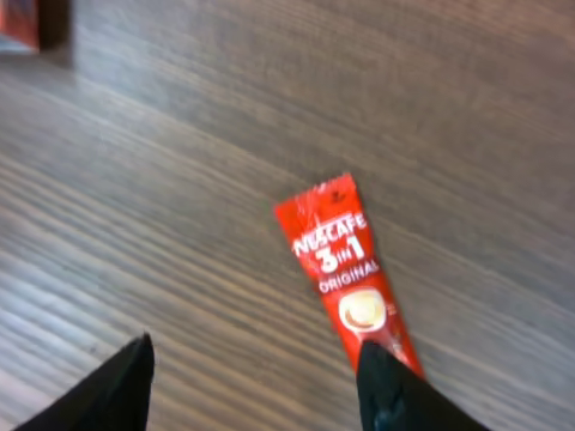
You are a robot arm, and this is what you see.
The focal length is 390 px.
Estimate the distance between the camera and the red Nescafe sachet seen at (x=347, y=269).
15.3 cm
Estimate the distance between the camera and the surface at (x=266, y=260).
16.1 cm
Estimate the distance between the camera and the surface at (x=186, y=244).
16.2 cm
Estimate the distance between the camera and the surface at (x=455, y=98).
15.5 cm
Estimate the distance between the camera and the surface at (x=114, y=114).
16.0 cm
